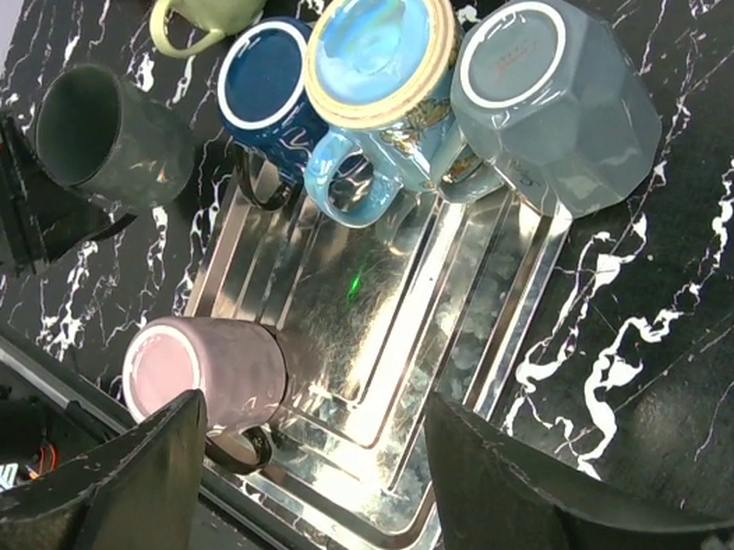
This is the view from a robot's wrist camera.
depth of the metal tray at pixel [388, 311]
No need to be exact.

39 centimetres

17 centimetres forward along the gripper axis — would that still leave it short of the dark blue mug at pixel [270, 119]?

yes

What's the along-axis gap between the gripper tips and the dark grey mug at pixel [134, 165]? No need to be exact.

26 centimetres

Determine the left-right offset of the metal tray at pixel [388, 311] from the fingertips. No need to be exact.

5 centimetres to the right

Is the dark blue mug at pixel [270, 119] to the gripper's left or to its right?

left

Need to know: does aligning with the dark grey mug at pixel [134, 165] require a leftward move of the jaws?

yes

